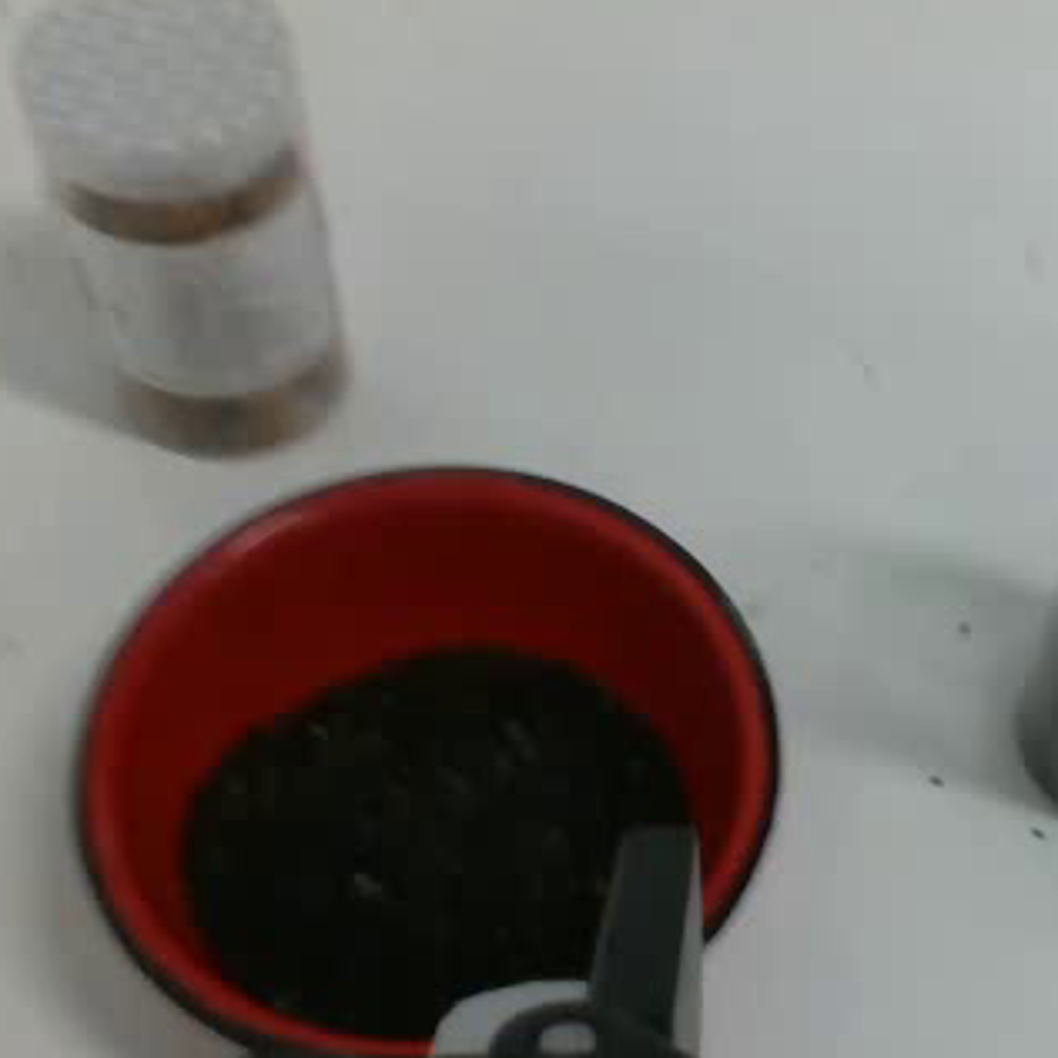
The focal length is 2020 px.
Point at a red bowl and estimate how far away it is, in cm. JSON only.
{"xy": [366, 574], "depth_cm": 50.7}
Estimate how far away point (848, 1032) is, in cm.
49.7
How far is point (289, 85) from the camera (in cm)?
48.6
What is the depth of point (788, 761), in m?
0.534
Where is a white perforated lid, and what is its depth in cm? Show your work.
Position in the image: (152, 71)
Opposite edges: (25, 106), (292, 61)
Span in the image = √((292 - 25)² + (106 - 61)²) = 271 px
Physical span ≈ 6.1 cm
Distance from the camera = focal length · physical span / span in the image = 2020 · 6.1 / 271 = 45.5 cm
